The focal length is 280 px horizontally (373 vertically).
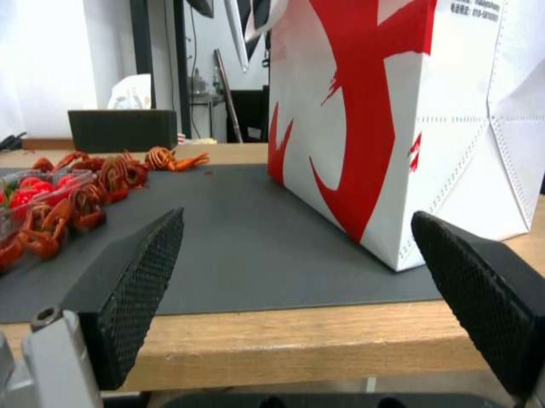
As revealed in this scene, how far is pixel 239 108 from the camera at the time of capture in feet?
9.282

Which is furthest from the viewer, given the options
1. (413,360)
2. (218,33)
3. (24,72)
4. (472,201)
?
(218,33)

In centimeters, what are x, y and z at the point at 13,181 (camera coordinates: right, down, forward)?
(-30.0, -2.0, 31.4)

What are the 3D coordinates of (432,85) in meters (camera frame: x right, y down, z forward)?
(0.119, -0.067, 0.204)

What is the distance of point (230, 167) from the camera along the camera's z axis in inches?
21.67

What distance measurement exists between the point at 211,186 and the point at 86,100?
53.7cm

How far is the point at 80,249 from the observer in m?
0.274

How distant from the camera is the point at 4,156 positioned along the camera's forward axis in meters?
0.638

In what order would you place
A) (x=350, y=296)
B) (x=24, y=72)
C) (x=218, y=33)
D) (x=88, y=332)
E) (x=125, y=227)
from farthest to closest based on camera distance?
(x=218, y=33) → (x=24, y=72) → (x=125, y=227) → (x=350, y=296) → (x=88, y=332)

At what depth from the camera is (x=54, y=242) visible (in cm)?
25.8

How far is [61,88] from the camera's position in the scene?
706mm

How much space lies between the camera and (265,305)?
20.0cm

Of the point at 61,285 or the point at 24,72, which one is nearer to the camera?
the point at 61,285

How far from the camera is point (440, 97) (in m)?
0.210

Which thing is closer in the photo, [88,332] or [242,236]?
[88,332]

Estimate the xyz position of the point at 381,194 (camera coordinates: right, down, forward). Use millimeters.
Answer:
(94, -6, 238)

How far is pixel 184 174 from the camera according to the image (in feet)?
1.650

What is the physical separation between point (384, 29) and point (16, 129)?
3.167 ft

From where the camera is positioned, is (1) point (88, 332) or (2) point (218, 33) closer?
(1) point (88, 332)

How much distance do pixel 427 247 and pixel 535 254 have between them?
245 millimetres

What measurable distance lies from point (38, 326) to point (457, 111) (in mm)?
270

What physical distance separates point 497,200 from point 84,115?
31.24 inches

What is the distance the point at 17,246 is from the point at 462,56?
15.25 inches
